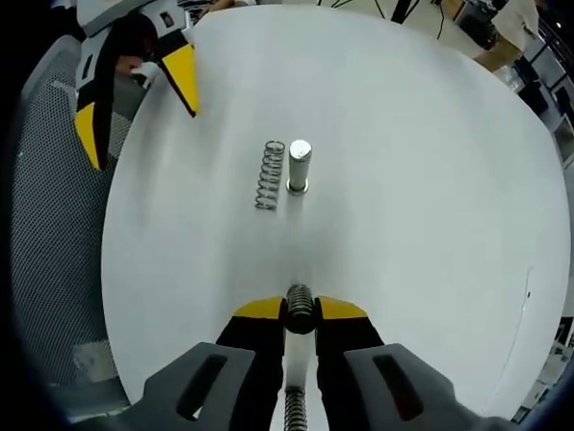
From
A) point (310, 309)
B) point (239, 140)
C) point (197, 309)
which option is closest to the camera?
point (310, 309)

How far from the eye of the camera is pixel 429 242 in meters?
0.146

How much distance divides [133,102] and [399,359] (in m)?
0.326

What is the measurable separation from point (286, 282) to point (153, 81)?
296 mm

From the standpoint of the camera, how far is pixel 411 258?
144mm

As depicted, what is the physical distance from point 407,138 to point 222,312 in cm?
22.7

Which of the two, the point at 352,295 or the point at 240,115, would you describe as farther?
the point at 240,115

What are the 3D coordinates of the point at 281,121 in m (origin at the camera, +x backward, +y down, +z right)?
(-0.167, -0.083, -0.005)

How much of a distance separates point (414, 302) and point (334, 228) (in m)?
0.098

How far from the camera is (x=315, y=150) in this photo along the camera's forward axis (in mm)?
162

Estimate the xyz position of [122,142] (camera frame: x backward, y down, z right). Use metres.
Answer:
(-0.179, -0.088, -0.204)

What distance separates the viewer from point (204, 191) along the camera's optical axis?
0.514ft

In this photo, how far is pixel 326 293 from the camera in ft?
0.462

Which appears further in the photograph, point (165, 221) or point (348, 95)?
point (348, 95)

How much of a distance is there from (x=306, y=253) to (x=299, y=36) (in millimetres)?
273

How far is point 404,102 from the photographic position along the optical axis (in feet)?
0.569

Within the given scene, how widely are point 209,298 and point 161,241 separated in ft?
0.208

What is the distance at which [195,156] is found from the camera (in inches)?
6.41

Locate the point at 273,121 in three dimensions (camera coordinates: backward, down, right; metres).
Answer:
(-0.168, -0.083, -0.013)

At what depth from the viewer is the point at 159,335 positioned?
134 millimetres

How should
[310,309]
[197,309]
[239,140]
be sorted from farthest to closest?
[239,140] > [197,309] > [310,309]

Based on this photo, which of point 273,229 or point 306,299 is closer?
point 306,299

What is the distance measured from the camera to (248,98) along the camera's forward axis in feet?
0.569
